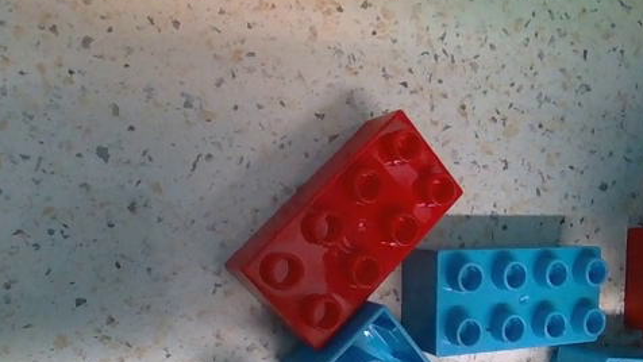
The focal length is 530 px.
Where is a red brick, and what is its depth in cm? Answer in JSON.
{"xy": [351, 226], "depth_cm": 14.2}
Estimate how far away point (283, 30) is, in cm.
15.2
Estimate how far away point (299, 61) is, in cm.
15.4
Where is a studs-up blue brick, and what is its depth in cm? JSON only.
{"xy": [507, 299], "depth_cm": 16.0}
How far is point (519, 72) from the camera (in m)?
0.179
